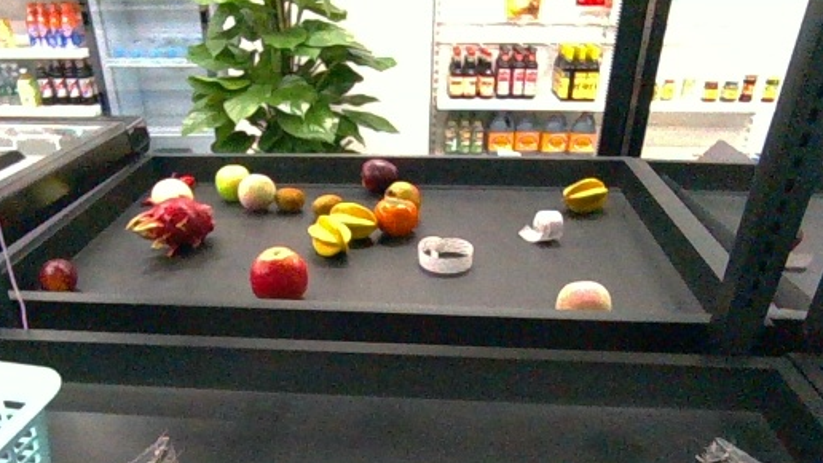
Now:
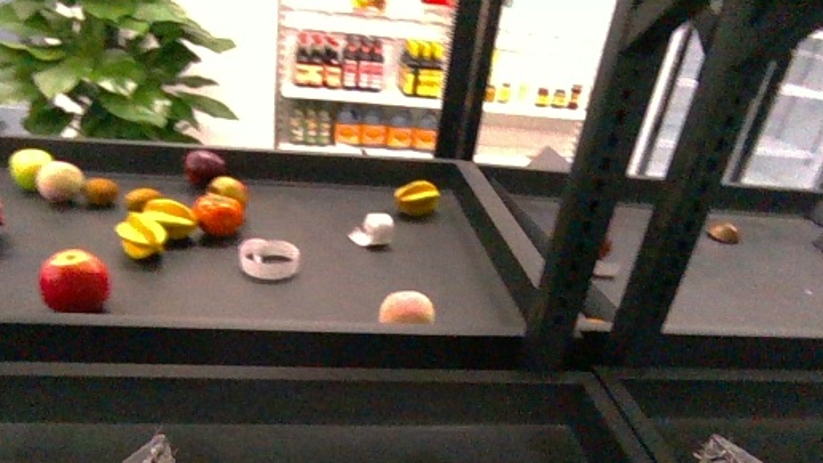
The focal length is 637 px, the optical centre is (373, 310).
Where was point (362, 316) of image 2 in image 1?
[540, 304]
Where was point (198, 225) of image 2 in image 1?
[378, 226]
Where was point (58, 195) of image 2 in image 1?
[256, 203]
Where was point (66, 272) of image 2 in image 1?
[273, 265]
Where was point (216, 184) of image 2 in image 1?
[393, 188]
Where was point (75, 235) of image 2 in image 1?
[271, 237]
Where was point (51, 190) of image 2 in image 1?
[250, 199]
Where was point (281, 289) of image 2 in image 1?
[459, 281]
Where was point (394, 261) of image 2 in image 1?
[564, 255]
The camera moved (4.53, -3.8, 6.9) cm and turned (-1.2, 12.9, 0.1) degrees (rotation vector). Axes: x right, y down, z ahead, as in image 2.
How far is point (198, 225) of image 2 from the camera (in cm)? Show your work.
Same point in image 1: (378, 226)
Lens distortion: small
Corrected for the turn = (378, 226) rotated by (1.2, -12.9, -0.1) degrees = (232, 210)
Shift in x = 232 − 198 = 34 px
Pixels from centre = 232 − 373 = -141 px
Depth = (focal length × move right − pixels from centre × move ahead) ÷ shift = (637 × 4.53 − (-141) × 6.9) ÷ 34 = (2885.61 − (-972.9)) ÷ 34 = 3858.51 ÷ 34 = 113.5 cm
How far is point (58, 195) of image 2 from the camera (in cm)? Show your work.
Same point in image 1: (256, 203)
Lens distortion: small
Corrected for the turn = (256, 203) rotated by (1.2, -12.9, -0.1) degrees = (98, 181)
Shift in x = 98 − 58 = 40 px
Pixels from centre = 98 − 373 = -275 px
Depth = (focal length × move right − pixels from centre × move ahead) ÷ shift = (637 × 4.53 − (-275) × 6.9) ÷ 40 = (2885.61 − (-1897.5)) ÷ 40 = 4783.11 ÷ 40 = 119.6 cm
